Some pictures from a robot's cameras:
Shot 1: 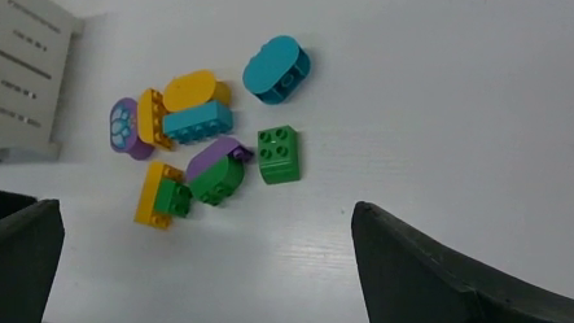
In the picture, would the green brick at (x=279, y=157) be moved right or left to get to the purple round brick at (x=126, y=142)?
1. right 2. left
2
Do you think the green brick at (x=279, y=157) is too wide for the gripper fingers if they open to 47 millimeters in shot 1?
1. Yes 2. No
2
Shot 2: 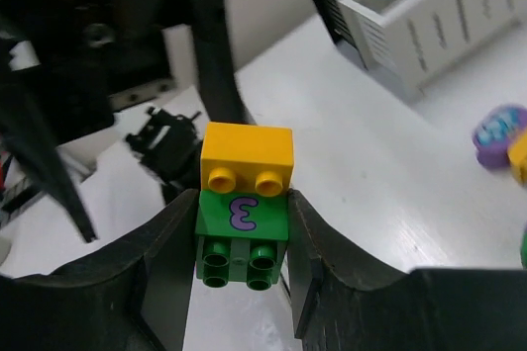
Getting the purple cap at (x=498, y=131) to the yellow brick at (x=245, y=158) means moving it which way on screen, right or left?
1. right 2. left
2
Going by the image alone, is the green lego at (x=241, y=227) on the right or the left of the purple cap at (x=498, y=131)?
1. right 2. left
2
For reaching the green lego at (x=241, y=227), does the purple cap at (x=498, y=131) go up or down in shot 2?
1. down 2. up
1
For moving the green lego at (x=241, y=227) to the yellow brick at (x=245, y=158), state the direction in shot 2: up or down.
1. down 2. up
2
